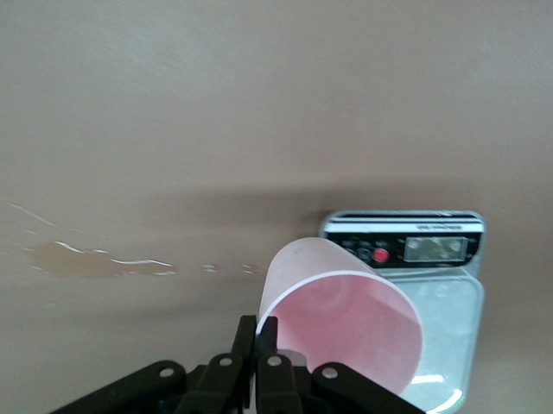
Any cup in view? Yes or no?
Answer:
yes
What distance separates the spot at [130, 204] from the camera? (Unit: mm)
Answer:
268
